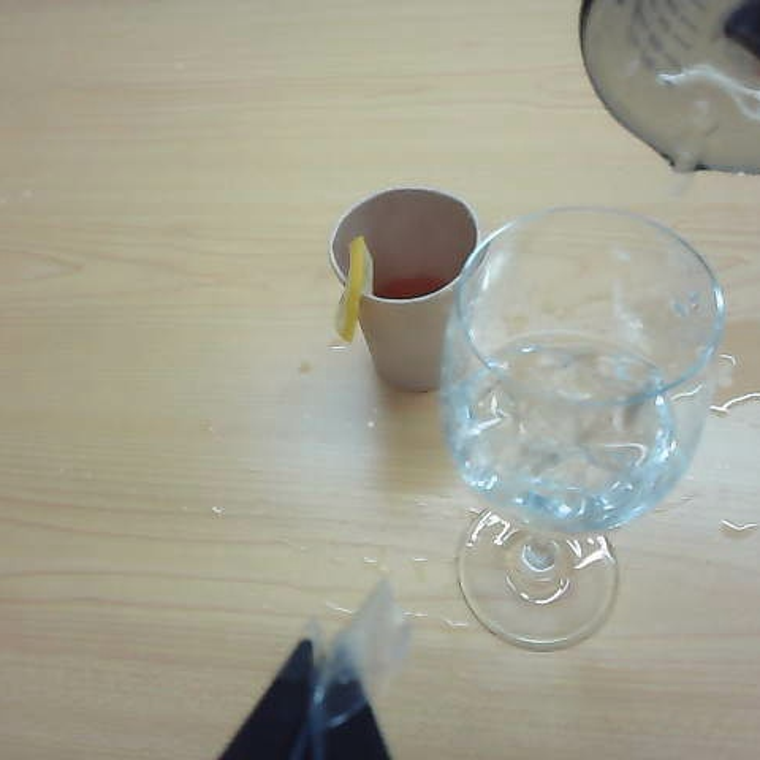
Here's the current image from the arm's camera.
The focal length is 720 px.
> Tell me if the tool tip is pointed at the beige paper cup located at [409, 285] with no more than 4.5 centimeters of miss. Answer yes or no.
no
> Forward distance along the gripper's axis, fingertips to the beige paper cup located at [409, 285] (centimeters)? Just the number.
31.8
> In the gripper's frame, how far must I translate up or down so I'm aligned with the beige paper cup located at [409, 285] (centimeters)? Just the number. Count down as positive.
7.0
